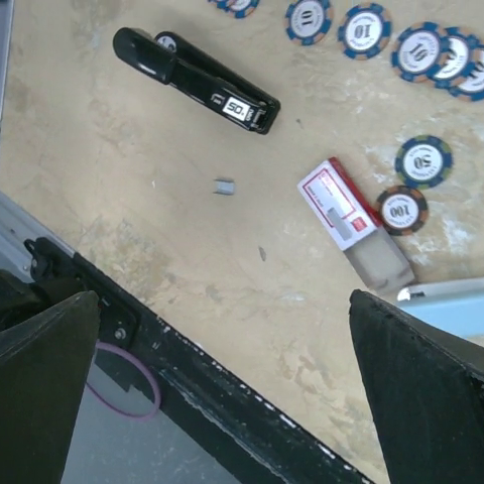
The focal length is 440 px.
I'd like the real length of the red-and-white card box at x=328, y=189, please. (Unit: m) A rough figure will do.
Probably 0.07 m.
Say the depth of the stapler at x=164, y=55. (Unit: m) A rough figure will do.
About 0.36 m.
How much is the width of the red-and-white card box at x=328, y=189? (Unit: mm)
38 mm
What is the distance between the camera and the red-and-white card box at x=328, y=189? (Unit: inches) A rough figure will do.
14 in.
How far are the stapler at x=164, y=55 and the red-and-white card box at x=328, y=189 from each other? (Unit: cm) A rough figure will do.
I get 17 cm.
